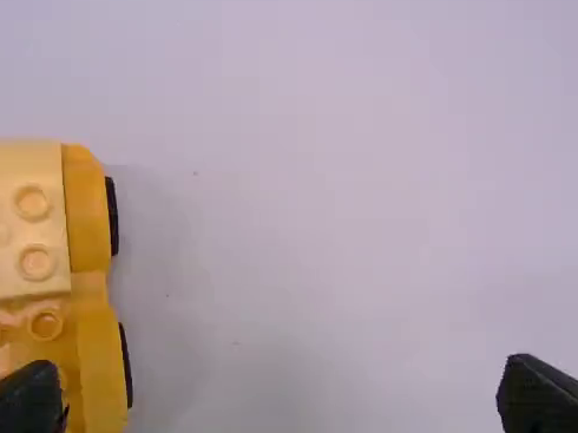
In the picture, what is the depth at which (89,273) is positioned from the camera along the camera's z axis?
138 millimetres

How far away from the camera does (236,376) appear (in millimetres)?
171

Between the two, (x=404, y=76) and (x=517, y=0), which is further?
(x=517, y=0)

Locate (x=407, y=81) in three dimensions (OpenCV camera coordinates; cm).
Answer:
(6.0, -6.8, 23.6)

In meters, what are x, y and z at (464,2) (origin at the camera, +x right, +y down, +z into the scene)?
(0.101, -0.123, 0.266)

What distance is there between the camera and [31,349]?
0.13 metres

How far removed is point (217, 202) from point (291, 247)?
0.04 meters

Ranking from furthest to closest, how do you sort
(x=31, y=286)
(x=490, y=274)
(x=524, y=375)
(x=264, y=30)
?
(x=490, y=274), (x=264, y=30), (x=31, y=286), (x=524, y=375)

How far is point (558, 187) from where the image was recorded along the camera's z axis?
10.42 inches

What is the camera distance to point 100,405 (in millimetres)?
126

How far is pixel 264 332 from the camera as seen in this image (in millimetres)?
178

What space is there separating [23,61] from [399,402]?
0.20 metres

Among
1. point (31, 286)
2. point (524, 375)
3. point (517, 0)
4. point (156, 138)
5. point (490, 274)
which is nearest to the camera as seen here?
point (524, 375)

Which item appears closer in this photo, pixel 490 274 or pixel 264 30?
pixel 264 30

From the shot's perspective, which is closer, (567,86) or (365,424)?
(365,424)

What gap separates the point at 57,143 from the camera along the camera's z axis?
0.13m

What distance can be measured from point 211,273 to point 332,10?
142 mm

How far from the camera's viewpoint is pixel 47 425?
0.09 m

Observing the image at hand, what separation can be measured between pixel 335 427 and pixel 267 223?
8.5 centimetres

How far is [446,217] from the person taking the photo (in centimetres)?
22.7

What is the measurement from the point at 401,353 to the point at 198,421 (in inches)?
3.55

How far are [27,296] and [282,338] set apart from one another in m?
0.09

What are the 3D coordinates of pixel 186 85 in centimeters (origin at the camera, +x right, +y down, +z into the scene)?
(-4.2, -5.3, 18.7)
